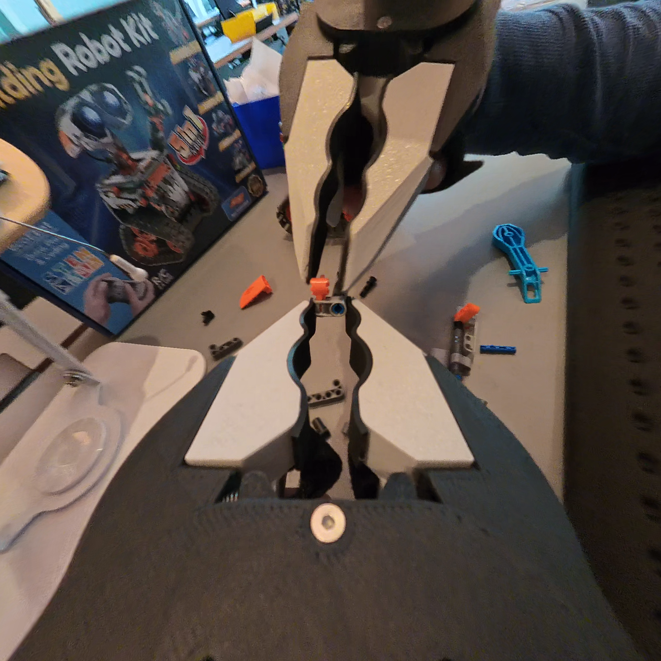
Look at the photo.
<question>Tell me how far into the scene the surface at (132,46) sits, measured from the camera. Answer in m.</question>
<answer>0.275</answer>
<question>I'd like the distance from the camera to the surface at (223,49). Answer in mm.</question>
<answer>1908</answer>
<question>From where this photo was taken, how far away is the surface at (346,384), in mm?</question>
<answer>228</answer>
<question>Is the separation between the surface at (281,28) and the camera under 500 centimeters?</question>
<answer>yes</answer>
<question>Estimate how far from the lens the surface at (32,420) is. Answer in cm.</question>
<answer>28.6</answer>
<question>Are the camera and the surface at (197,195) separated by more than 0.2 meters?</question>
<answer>yes</answer>
